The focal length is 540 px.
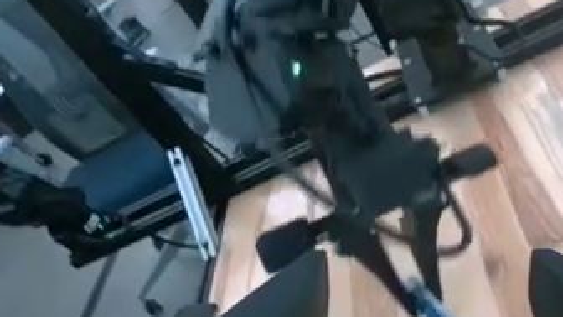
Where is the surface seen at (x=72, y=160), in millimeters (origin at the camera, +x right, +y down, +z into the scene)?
(-826, 9, 2374)

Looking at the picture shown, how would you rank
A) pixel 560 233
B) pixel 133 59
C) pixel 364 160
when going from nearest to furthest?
1. pixel 364 160
2. pixel 560 233
3. pixel 133 59

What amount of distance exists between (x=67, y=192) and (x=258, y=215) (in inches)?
12.07

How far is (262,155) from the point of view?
793 mm

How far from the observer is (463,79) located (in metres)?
0.651

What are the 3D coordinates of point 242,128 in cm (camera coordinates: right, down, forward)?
(-2.2, -1.8, 33.5)

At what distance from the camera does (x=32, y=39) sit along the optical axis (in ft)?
7.241

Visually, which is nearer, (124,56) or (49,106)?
(124,56)

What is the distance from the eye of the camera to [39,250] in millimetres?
3263

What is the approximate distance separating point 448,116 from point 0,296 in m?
3.061

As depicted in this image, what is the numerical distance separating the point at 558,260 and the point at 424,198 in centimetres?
27.0

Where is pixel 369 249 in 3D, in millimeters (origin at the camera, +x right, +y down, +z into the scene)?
(63, 64, 380)

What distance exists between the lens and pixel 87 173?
2.143 metres

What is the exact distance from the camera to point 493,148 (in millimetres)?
556

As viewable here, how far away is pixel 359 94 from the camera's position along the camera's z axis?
0.365 metres

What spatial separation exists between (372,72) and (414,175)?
1.607 ft

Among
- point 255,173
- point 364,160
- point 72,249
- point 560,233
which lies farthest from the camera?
point 72,249

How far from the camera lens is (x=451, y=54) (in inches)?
25.57

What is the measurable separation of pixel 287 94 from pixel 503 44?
0.438m

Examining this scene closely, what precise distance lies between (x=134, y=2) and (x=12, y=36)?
2.422 meters

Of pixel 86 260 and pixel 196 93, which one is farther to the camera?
pixel 86 260

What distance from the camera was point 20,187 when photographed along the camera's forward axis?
0.822m

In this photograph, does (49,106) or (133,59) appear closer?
(133,59)
